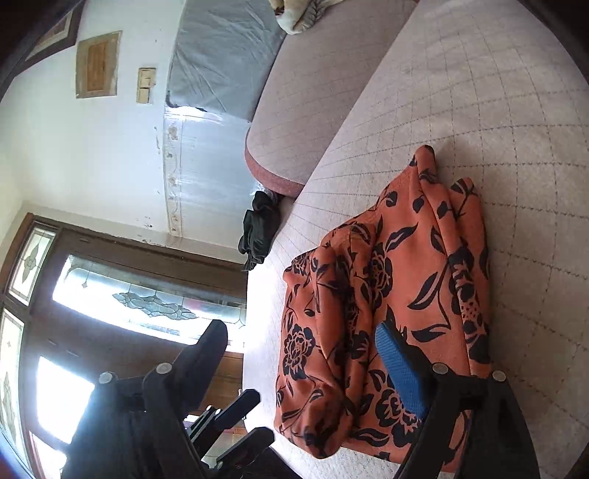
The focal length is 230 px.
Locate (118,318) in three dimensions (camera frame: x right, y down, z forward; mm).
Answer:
(-1067, 351, 990)

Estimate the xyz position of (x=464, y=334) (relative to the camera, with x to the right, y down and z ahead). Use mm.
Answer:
(90, 41, 93)

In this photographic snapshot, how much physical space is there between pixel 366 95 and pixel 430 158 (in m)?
0.280

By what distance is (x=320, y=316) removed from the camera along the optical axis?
0.681 feet

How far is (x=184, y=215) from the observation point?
3.944 feet

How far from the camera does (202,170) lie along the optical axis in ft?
3.076

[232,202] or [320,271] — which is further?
[232,202]

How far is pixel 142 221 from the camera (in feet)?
4.044

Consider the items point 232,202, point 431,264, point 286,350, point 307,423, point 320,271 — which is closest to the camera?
point 431,264

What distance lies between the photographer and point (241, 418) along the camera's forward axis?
0.574ft

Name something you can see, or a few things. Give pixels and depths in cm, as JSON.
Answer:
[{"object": "glazed door", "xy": [110, 306], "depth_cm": 99.8}]

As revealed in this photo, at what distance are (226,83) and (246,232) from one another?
528mm

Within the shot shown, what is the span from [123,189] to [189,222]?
49.0cm

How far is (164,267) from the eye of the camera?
4.133ft

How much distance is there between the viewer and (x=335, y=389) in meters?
0.169

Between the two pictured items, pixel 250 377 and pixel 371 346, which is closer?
pixel 371 346

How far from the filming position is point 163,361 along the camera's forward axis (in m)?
0.991

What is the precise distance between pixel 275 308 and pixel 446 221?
0.509 m
